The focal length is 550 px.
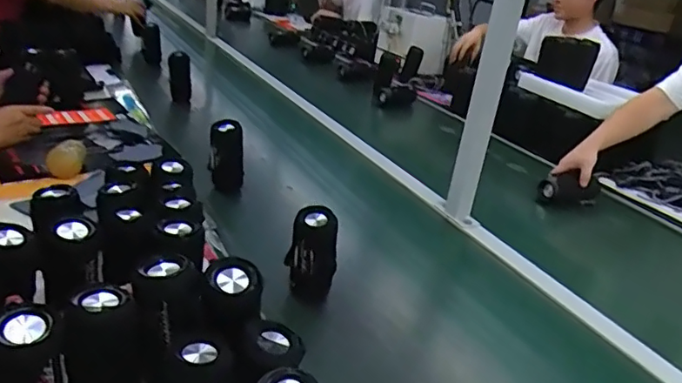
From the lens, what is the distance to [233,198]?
121.6 centimetres

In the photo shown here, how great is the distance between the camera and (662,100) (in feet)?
4.720

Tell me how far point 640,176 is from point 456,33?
3.835 feet

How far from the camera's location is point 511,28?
1.065 metres

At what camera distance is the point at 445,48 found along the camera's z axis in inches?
95.56

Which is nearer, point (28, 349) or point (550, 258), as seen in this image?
point (28, 349)

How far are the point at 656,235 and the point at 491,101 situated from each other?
0.586m

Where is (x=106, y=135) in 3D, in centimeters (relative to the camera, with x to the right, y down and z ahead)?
(-59.4, -14.2, 139.9)

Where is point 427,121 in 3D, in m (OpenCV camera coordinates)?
(0.339, -0.274, 2.159)

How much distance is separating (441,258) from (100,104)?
1.115m

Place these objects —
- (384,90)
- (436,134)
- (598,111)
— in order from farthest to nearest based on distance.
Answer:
(436,134) → (384,90) → (598,111)

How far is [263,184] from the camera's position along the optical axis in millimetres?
1221

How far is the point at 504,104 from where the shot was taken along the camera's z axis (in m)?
1.735

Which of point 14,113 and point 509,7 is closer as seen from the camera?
point 509,7

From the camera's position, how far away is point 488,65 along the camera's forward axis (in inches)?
42.88

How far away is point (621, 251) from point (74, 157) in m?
1.317

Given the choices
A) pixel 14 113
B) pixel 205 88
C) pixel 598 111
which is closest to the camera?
pixel 14 113

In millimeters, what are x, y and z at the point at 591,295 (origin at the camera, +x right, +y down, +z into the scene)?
(691, 287, 1525)

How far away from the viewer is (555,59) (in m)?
1.809

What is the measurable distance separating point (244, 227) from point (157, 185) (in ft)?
0.761

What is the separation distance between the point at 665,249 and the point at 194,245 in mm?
1168

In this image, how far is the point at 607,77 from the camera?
7.055 feet

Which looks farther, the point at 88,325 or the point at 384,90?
the point at 384,90
